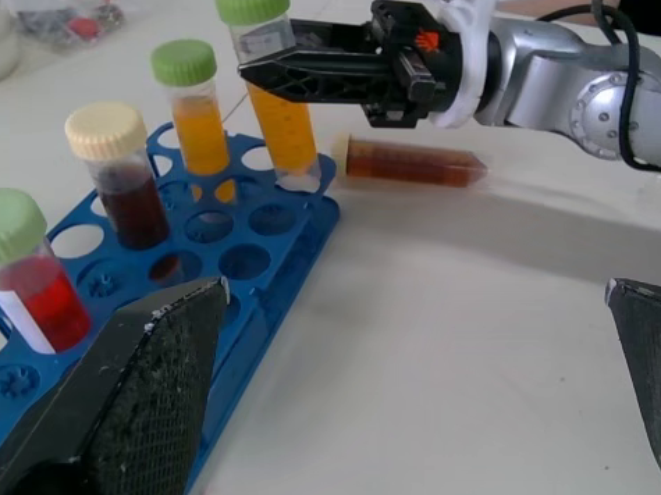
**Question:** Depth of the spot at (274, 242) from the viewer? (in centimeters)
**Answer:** 30.6 cm.

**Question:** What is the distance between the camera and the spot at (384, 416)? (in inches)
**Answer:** 10.9 in.

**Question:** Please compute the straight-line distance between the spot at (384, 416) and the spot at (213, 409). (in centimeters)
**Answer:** 8.5 cm.

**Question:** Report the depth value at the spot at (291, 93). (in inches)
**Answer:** 10.8 in.

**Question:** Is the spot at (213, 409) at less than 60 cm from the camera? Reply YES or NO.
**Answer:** YES.

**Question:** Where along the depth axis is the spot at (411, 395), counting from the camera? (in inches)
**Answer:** 11.3 in.

